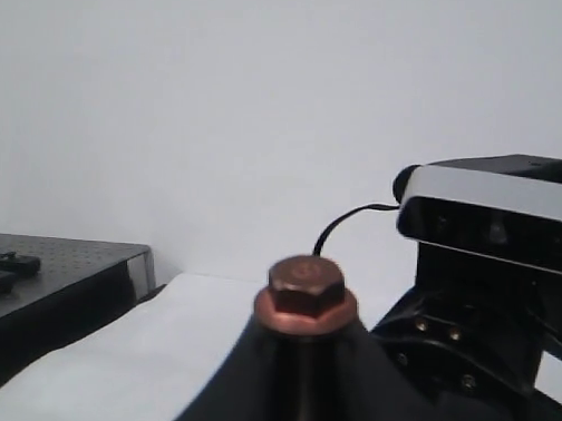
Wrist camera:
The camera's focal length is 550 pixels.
Operator: what is the distance from camera to the spot at pixel (542, 215) minus the distance to the copper bolt at pixel (306, 291)
In centimeters, please.
Robot: roughly 8.4 centimetres
Operator: How long would a straight line from the copper bolt at pixel (306, 291) to the spot at pixel (164, 16) be, in centimeters?
Robot: roughly 82.1 centimetres
Operator: Distance, the spot at pixel (233, 372) to the spot at pixel (22, 195), in centimeters?
Robot: roughly 106.2 centimetres
Operator: How far into the scene is the spot at pixel (164, 16), counting from the camera, in centimeters?
Robot: roughly 83.3 centimetres
Operator: distance camera the spot at pixel (297, 137)
In centimeters, please.
Robot: roughly 81.2 centimetres
Operator: Report the point-to-point distance between the spot at pixel (346, 398) and the spot at pixel (542, 215). In centimeters, please.
Robot: roughly 12.1 centimetres
Operator: From the camera, how far is the spot at pixel (233, 372), in centimeters?
Robot: roughly 9.0 centimetres
Operator: Tell me which of the spot at pixel (346, 398) and the spot at pixel (22, 195) sits nearer to the lens.
Robot: the spot at pixel (346, 398)
